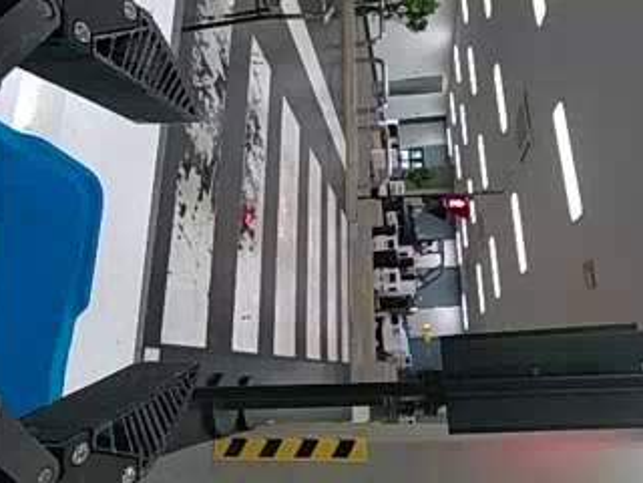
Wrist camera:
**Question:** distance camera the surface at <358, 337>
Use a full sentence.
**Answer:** Seen from the camera, the surface at <358, 337> lies at a depth of 672.5 cm.

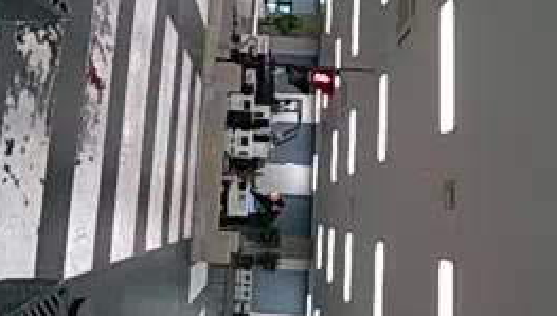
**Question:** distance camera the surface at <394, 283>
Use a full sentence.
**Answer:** Seen from the camera, the surface at <394, 283> lies at a depth of 569.7 cm.

